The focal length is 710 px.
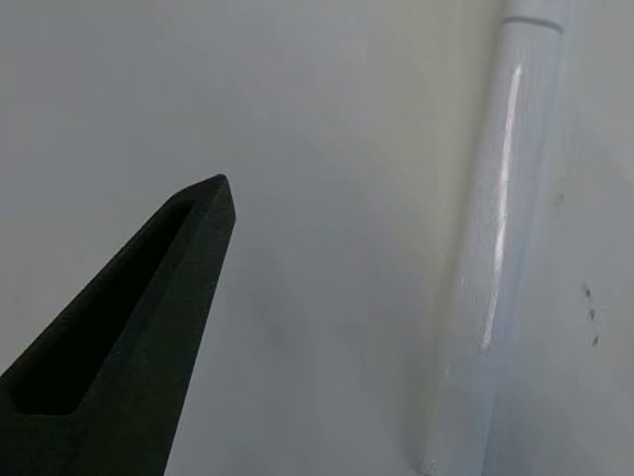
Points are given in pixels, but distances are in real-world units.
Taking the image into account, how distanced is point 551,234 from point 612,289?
0.072 feet

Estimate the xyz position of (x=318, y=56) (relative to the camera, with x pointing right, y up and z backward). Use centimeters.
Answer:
(0.1, 5.3, -20.9)

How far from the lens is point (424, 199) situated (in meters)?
0.19

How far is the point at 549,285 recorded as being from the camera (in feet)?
0.61

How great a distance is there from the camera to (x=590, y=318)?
0.594ft

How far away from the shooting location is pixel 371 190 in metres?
0.20

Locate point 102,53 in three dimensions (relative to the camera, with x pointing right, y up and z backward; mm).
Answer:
(-61, 54, -219)

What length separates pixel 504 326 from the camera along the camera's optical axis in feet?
0.60

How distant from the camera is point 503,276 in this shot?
0.611 ft

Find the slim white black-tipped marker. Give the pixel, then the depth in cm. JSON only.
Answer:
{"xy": [503, 214], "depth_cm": 19.0}

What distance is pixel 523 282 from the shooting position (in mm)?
186

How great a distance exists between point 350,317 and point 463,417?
3.9 centimetres

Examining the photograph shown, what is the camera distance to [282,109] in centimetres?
20.6

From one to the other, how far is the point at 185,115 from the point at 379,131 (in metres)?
0.06

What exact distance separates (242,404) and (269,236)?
0.04 m
